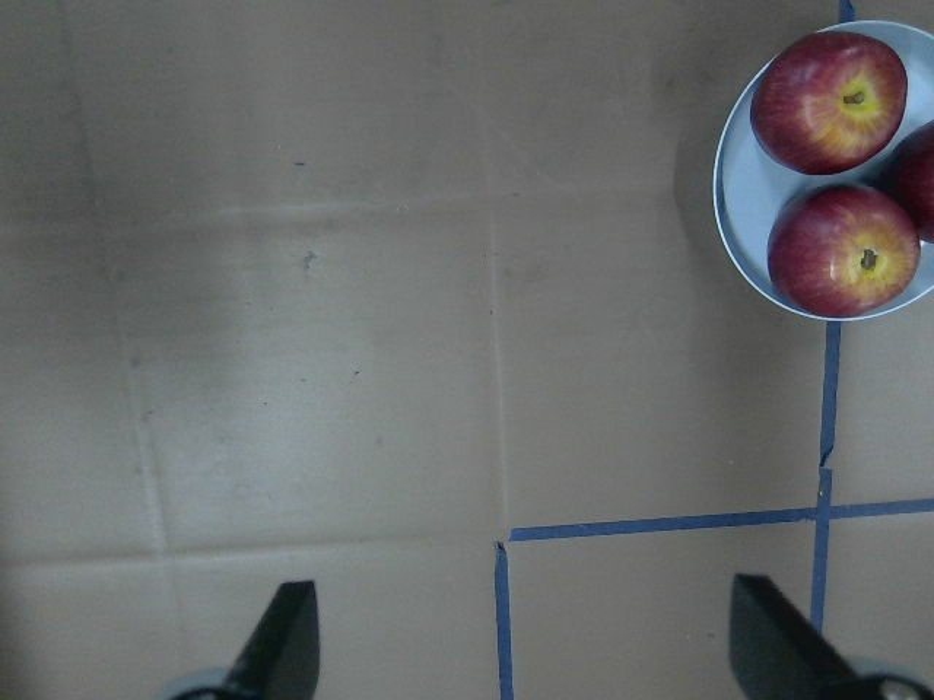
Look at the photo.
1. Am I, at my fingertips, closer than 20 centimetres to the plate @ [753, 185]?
No
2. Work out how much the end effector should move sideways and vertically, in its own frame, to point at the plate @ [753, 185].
Right by 17.0 centimetres / up by 13.8 centimetres
